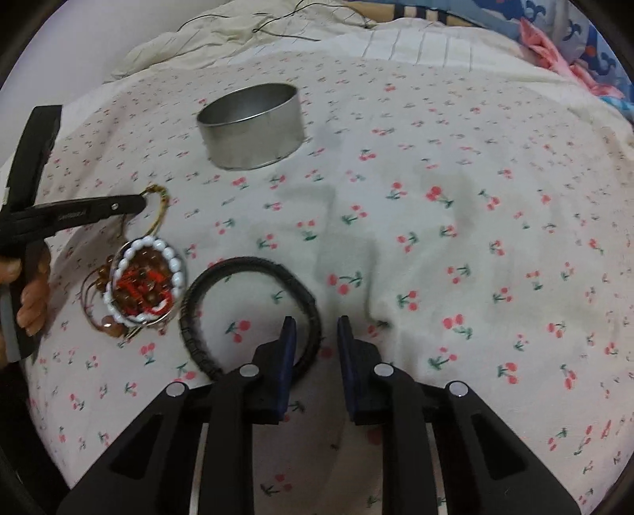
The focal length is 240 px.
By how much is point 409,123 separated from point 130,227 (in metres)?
0.284

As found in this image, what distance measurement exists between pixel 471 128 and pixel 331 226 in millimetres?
195

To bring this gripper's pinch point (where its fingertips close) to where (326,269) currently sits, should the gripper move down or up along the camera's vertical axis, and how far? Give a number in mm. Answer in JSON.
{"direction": "up", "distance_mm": 35}

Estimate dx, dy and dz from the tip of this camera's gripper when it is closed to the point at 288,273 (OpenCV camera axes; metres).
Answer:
(-0.017, -0.032, 0.001)

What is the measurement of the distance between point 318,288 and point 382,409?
73mm

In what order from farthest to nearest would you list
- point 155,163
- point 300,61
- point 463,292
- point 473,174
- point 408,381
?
1. point 300,61
2. point 155,163
3. point 473,174
4. point 463,292
5. point 408,381

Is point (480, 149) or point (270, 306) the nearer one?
point (270, 306)

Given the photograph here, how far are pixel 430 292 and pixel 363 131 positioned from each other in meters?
0.156

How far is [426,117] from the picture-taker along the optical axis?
0.657 feet

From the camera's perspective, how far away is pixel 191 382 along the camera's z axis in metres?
0.107

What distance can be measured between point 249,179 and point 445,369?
0.639ft

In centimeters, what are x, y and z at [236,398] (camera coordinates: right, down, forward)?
(-2.4, 3.9, 6.1)

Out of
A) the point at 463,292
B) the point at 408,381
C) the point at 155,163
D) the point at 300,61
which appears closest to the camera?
the point at 408,381

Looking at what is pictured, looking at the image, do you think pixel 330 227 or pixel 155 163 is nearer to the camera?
pixel 330 227

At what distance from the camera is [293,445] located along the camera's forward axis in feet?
0.276

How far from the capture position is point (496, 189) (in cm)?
13.4

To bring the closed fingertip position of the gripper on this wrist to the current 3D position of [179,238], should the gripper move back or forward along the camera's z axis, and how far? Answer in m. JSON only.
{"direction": "forward", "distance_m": 0.029}

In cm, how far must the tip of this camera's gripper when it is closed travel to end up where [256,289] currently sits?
4.2

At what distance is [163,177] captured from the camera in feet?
0.661

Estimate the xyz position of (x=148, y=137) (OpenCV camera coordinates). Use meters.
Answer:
(-0.252, -0.190, 0.259)

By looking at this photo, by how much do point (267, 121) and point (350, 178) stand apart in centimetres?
8.3

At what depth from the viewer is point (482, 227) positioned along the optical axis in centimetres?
12.5

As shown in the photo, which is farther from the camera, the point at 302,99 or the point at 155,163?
the point at 302,99

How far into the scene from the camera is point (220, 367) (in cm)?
11.3

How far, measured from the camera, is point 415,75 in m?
0.246

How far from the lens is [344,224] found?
0.448ft

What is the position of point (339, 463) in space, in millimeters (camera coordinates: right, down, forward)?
(9, 83, 77)
